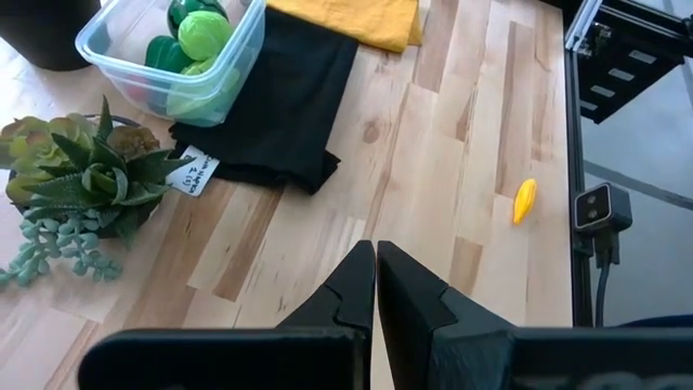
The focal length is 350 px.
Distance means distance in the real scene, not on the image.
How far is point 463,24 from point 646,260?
59.13 inches

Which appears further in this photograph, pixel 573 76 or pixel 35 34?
pixel 573 76

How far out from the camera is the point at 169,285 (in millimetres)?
294

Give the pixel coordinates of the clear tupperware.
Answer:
(172,54)

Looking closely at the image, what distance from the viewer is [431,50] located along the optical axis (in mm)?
488

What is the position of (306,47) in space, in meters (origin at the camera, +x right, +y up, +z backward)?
(-0.052, 0.187, -0.433)

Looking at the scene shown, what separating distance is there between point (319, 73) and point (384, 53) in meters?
0.106

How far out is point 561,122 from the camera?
47.3 cm

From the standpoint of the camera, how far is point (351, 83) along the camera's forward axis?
432 mm

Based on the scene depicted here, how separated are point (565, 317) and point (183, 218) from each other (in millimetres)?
384

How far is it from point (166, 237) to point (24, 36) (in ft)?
0.759

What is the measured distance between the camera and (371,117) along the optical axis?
1.361 ft

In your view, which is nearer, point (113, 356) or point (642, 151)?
point (113, 356)

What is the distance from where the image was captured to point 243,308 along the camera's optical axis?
0.977ft

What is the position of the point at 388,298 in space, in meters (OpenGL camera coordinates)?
(0.010, -0.025, -0.087)

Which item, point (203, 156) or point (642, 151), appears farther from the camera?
point (642, 151)

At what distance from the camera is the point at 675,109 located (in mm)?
1944

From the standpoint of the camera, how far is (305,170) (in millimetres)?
342
